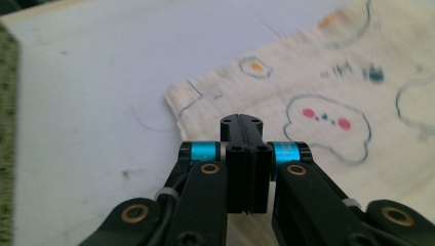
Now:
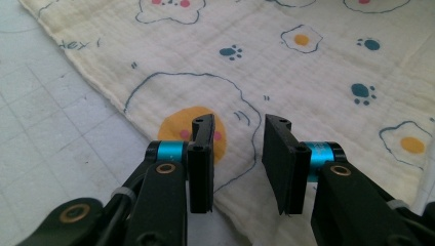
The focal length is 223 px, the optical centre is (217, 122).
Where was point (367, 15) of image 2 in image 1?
out of view
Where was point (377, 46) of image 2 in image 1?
out of view
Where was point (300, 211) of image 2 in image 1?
on the gripper
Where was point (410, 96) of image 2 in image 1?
out of view
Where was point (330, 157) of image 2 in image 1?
on the gripper
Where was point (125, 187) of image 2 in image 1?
on the gripper
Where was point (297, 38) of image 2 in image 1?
out of view
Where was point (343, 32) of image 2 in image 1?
out of view
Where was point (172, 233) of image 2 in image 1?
on the gripper
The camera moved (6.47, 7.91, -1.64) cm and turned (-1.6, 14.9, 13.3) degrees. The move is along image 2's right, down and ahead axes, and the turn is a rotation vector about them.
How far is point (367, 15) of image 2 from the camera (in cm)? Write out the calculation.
In image 1: out of view, so can't triangulate
Estimated depth ≈ 18.3 cm
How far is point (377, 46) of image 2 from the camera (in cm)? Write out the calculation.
In image 1: out of view, so can't triangulate
Estimated depth ≈ 16.3 cm
